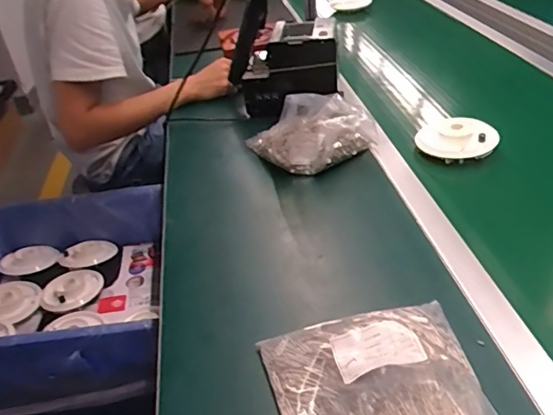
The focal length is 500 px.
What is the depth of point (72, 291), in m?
1.004
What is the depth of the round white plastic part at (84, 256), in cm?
109.5
